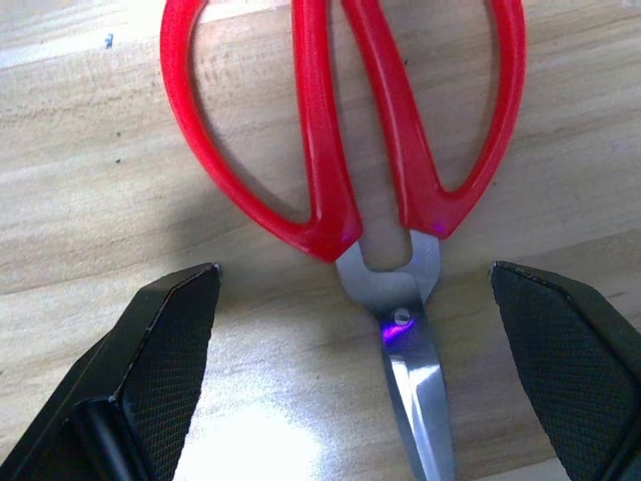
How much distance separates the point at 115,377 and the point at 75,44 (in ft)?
0.313

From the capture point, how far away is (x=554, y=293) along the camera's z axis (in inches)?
3.01

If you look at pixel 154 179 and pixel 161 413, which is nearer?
pixel 161 413

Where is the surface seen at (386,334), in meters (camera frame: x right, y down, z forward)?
(0.018, 0.024, 0.105)

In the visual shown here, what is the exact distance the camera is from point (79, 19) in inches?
4.19

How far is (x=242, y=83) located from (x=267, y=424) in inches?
3.75

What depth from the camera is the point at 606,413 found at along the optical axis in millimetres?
63

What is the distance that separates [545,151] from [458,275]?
0.044 meters

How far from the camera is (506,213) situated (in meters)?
0.112

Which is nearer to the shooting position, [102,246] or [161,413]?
[161,413]

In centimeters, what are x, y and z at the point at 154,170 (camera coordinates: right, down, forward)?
(-4.6, -2.0, 11.0)

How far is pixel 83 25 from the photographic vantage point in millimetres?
107

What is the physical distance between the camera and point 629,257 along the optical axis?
113 mm

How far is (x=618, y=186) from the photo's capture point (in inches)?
4.43

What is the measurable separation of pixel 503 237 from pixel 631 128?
4.9 centimetres

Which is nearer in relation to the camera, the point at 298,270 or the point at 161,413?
the point at 161,413

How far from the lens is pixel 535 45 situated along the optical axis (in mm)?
111

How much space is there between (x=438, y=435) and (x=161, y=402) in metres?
0.074

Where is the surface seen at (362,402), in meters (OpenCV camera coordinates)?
(0.012, 0.045, 0.112)

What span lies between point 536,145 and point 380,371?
7.8 centimetres

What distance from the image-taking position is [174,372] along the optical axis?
7.2cm
